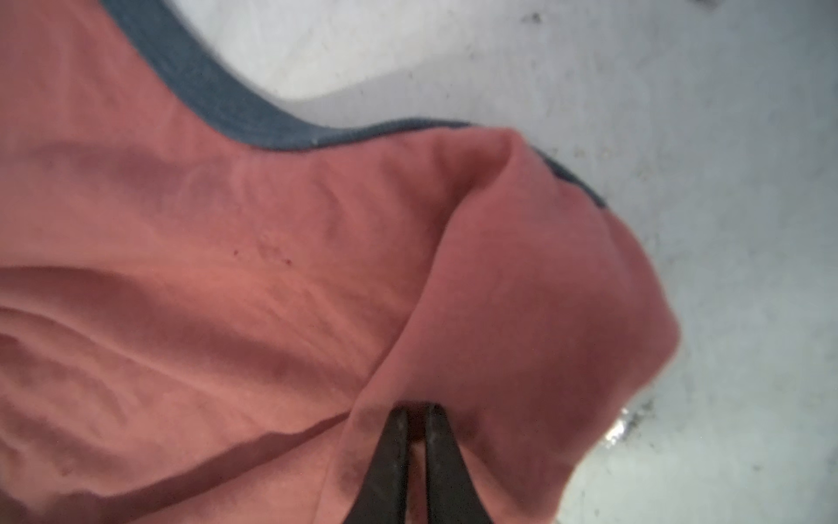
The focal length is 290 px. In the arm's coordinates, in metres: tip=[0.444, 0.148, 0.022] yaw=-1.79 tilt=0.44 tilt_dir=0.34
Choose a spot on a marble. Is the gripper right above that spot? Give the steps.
Marble: pixel (630, 426)
Where the gripper would land: (415, 426)
Error right in the picture ≈ 0.063 m
Error up in the picture ≈ 0.005 m
Picture right, in the arm's axes = (cos(yaw), sin(yaw)) = (cos(-1.79), sin(-1.79)) = (-0.217, -0.976)
Picture up, in the arm's axes = (-sin(yaw), cos(yaw)) = (0.976, -0.217)
Move = error right × picture right + error up × picture up = 0.063 × (-0.217, -0.976) + 0.005 × (0.976, -0.217) = (-0.009, -0.063) m
Goal = tip + move = (0.444, 0.148) + (-0.009, -0.063) = (0.435, 0.085) m
Length of the move = √((-0.009)² + (-0.063)²) = 0.064 m
Lined up (within 0.02 m)? 0.064 ≥ 0.02, so no
